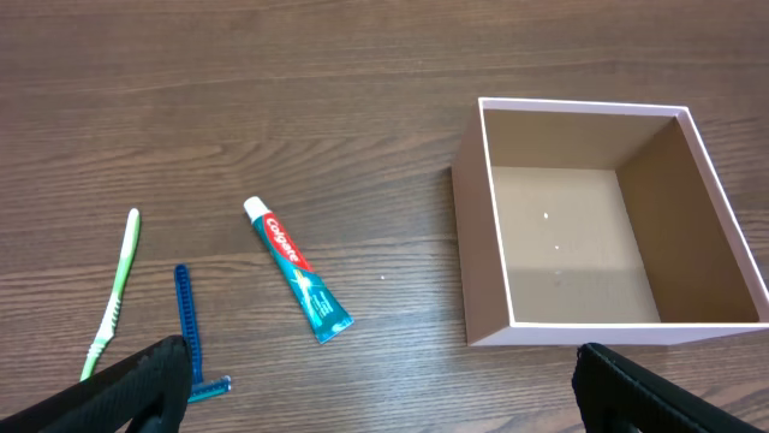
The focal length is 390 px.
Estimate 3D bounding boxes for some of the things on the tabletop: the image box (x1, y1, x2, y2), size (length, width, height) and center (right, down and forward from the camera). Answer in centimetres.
- teal toothpaste tube: [244, 196, 353, 344], [14.3, 2.9, 2.0], [-8.0, 4.1, 34.5] cm

